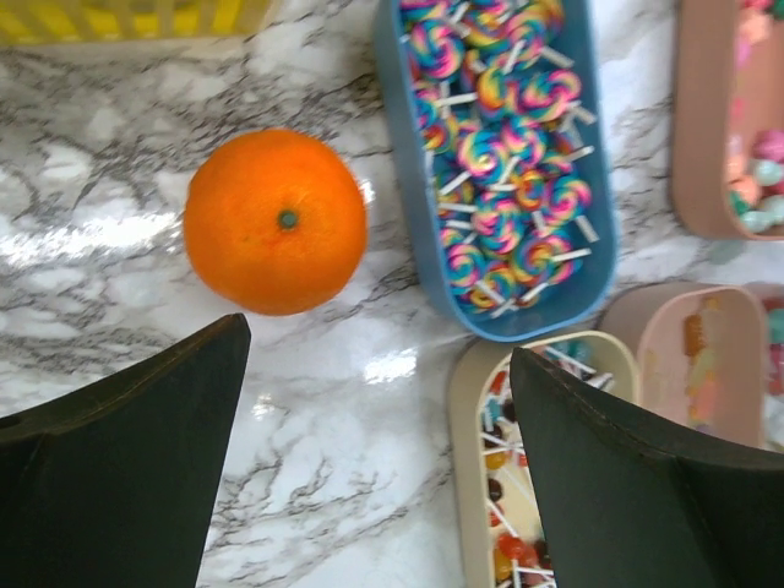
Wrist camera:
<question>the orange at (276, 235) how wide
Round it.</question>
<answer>The width across the orange at (276, 235) works out to 7 centimetres.</answer>
